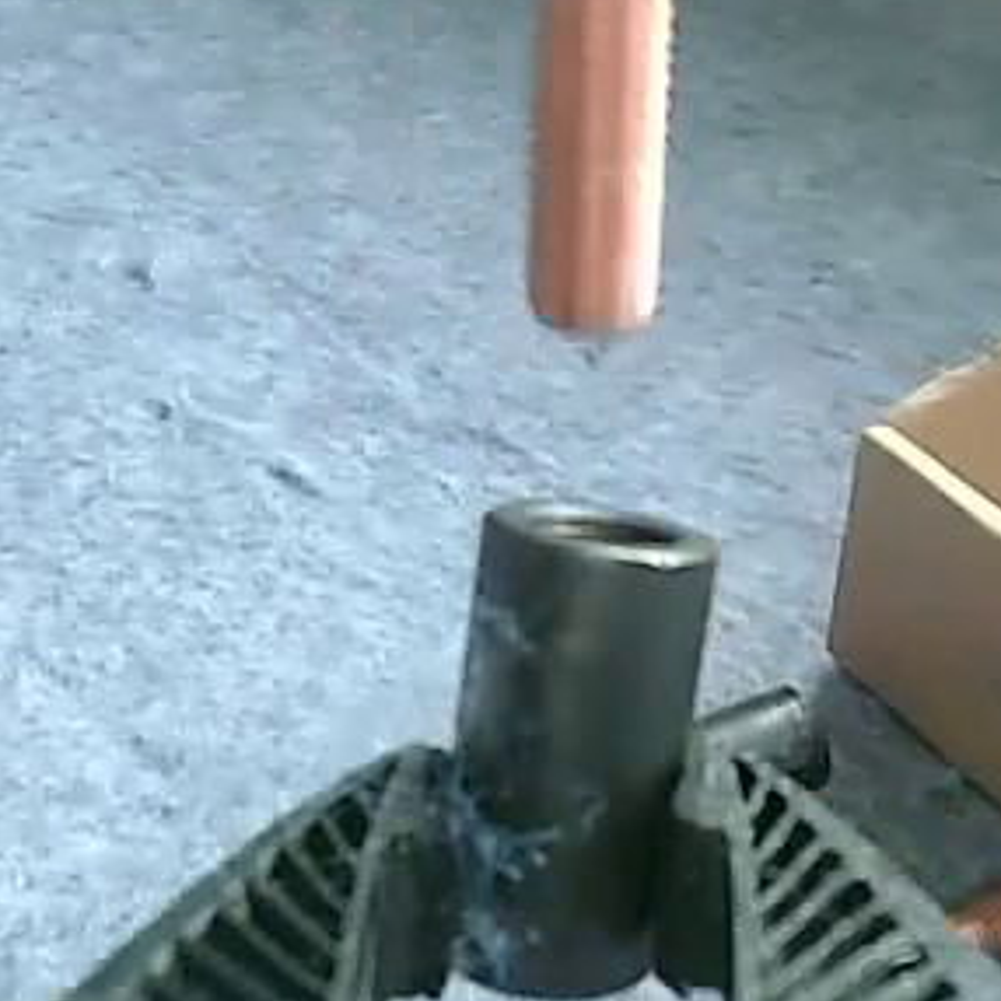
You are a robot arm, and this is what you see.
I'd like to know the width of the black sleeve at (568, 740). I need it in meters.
About 0.016 meters

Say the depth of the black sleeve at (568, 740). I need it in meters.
About 0.109 meters

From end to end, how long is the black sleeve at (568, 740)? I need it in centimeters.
About 3.5 centimeters

